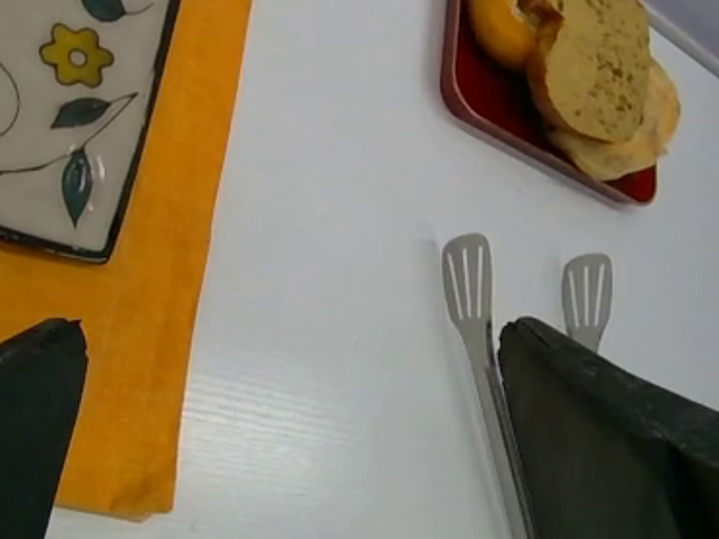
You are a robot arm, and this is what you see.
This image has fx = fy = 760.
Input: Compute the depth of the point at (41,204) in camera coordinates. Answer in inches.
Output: around 13.1 inches
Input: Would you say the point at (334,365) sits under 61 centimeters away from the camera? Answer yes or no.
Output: yes
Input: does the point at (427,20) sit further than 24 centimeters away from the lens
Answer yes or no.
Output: yes
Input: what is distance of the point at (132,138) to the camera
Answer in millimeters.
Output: around 363 millimeters
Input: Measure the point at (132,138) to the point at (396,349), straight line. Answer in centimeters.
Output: around 20.1 centimeters
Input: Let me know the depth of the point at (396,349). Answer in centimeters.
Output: around 46.4 centimeters
